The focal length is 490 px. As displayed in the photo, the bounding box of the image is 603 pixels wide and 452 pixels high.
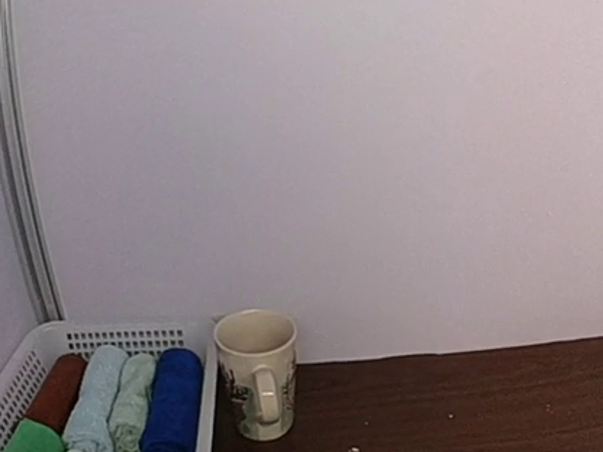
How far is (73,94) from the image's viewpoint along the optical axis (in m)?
0.535

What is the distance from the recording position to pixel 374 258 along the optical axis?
63.7cm

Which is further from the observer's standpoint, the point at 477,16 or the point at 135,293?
the point at 135,293

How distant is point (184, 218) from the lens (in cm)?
60.2

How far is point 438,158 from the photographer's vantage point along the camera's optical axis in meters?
0.593

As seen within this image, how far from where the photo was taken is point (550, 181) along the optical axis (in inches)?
24.03

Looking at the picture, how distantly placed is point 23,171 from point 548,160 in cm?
68.8

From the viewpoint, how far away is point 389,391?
622 millimetres

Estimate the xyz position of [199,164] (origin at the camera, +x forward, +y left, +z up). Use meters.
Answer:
(0.579, 0.123, 0.075)

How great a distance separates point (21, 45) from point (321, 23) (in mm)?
363

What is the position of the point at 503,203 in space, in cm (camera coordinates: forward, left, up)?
(61.9, -27.1, 3.4)

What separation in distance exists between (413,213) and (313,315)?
0.636 ft

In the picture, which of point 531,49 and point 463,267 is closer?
point 531,49

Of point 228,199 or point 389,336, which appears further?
point 389,336

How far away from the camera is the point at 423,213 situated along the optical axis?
0.618m

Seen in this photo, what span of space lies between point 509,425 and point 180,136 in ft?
1.787

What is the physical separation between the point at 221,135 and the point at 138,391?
1.037ft

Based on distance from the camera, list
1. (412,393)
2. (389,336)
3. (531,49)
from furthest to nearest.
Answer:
(389,336) → (412,393) → (531,49)

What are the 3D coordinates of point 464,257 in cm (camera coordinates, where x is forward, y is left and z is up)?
(64.4, -22.4, -4.1)

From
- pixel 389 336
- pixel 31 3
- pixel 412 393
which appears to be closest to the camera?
pixel 31 3

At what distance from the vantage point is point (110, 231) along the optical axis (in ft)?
1.975

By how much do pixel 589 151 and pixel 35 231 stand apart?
759mm

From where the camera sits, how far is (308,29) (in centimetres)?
52.9
